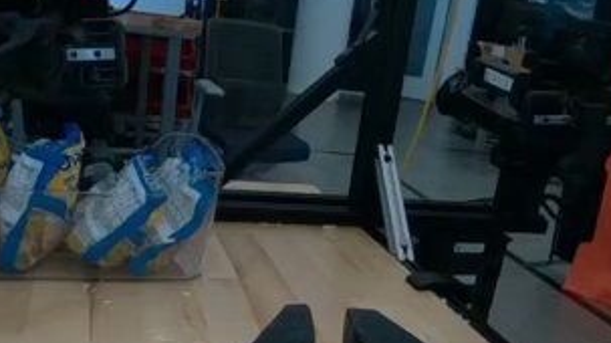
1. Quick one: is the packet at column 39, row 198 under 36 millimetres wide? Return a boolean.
False
